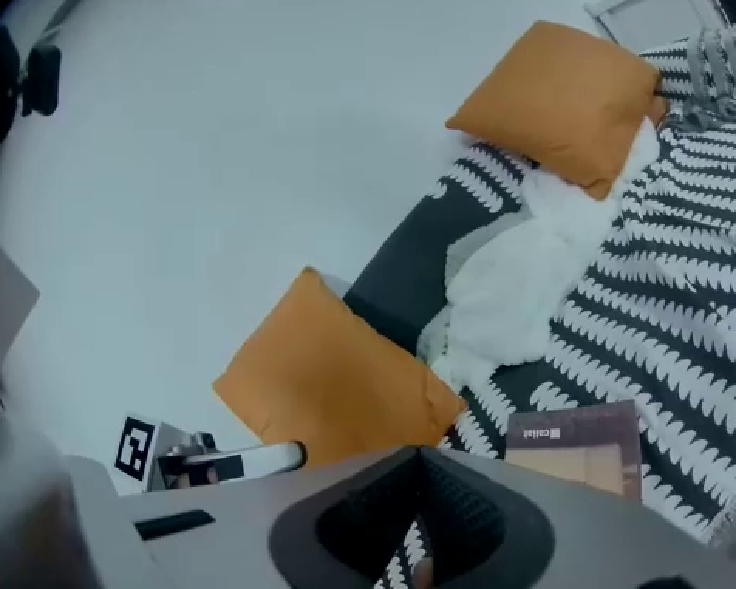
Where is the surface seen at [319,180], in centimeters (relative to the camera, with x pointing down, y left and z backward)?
(-29.5, 13.1, -59.8)

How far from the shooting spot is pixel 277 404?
450mm

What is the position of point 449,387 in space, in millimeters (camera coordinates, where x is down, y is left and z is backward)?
(170, -146, -387)

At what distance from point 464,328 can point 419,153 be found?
1.560 feet

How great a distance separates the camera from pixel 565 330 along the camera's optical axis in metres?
0.293

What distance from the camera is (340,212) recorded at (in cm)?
61.6

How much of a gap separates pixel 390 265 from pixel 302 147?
15.13 inches

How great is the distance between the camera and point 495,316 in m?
0.390

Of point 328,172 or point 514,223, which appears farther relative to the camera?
point 328,172

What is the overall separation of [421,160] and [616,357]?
2.038 ft

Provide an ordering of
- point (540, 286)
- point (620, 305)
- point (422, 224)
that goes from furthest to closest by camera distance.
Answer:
1. point (422, 224)
2. point (540, 286)
3. point (620, 305)

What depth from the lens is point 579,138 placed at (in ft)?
1.052

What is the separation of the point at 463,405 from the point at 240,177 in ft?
2.497

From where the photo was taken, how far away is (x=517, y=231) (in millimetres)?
447

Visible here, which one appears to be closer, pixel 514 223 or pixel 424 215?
pixel 514 223

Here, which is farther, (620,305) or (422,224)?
(422,224)

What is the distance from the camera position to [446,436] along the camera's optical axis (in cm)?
37.4

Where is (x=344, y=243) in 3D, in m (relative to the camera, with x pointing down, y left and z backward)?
(-0.135, 0.065, -0.633)

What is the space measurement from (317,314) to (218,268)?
0.355 meters

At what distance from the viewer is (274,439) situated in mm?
422

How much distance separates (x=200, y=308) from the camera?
0.655 meters

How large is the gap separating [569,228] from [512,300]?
205mm

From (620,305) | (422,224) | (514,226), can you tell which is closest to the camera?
(620,305)
